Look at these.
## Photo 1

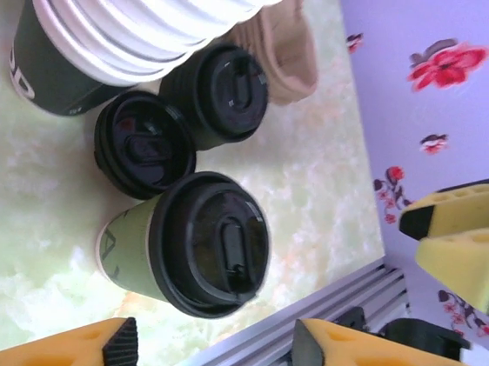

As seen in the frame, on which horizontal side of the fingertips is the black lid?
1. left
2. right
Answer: 1
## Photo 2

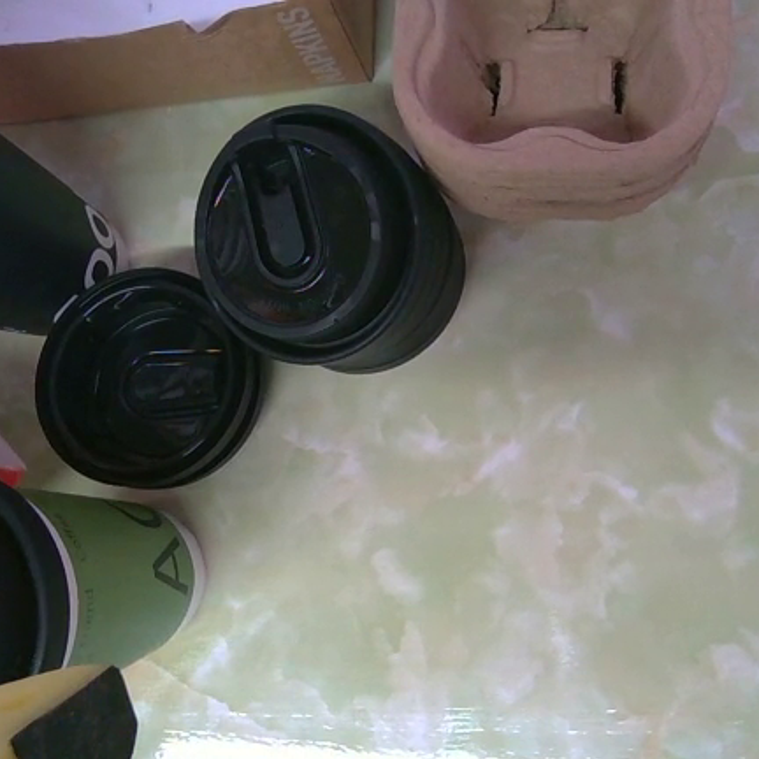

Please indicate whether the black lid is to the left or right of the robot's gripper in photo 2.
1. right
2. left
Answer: 2
